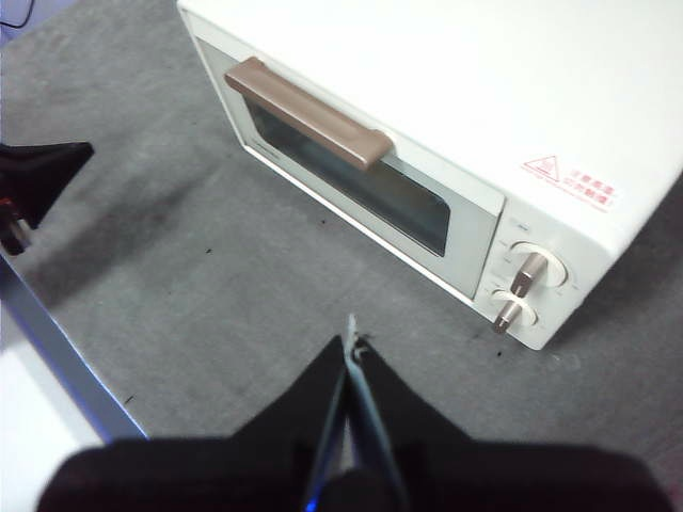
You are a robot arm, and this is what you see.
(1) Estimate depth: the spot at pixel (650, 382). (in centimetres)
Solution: 40 centimetres.
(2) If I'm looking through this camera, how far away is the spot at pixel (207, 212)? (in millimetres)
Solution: Approximately 521 millimetres.
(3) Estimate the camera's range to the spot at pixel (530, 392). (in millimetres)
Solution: Looks like 404 millimetres.
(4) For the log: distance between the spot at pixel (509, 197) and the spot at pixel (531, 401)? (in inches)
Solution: That's roughly 8 inches.
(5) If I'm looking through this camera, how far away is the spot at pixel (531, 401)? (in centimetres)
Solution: Around 40 centimetres.
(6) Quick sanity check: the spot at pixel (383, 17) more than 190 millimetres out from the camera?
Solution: Yes
